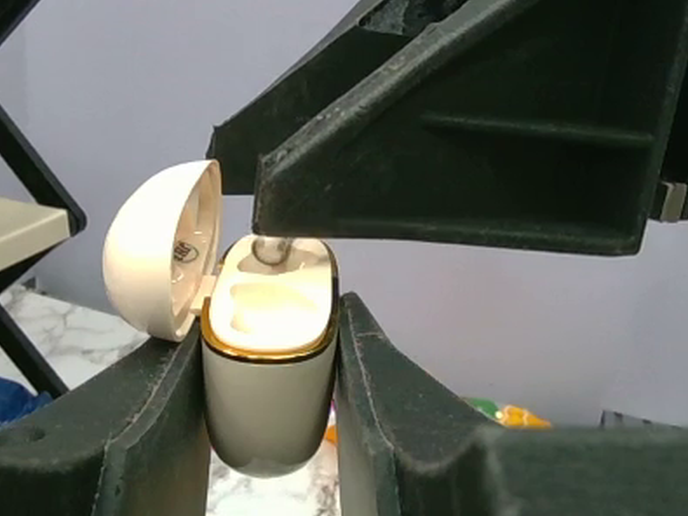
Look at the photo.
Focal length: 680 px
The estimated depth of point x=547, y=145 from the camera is 0.14m.
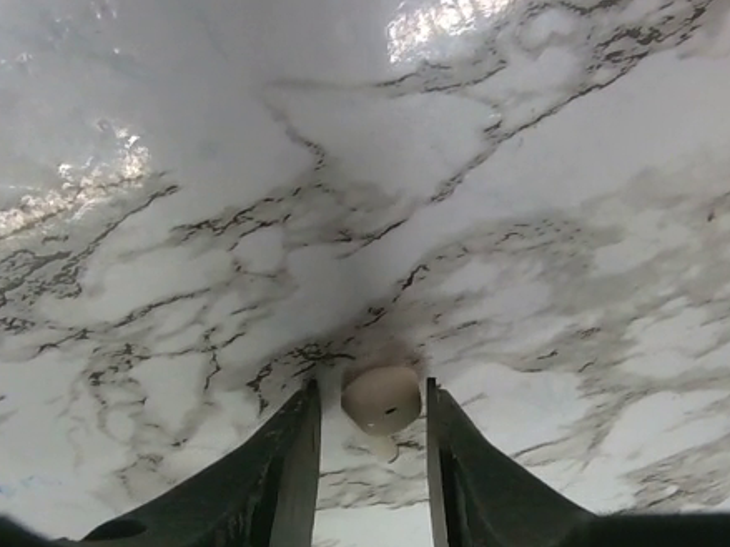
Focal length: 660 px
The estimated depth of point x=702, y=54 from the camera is 0.12m.
